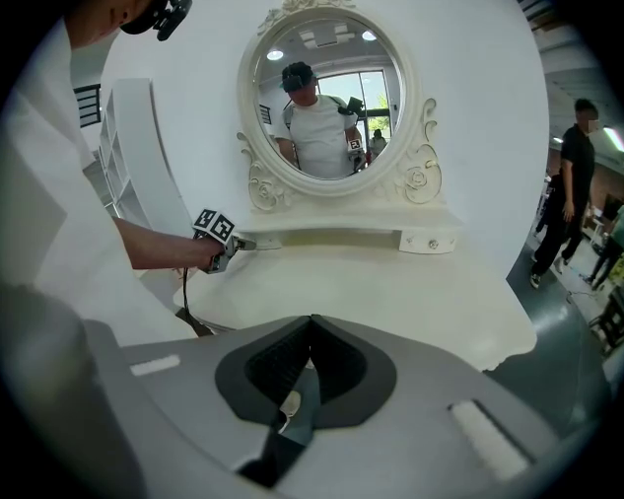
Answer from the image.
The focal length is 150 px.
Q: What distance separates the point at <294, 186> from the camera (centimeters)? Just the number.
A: 49.1
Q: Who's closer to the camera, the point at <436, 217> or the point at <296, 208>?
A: point at <436, 217>
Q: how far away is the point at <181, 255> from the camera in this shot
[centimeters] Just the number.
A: 29.3
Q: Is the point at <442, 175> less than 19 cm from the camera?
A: No
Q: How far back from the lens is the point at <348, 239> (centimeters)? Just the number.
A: 51.6
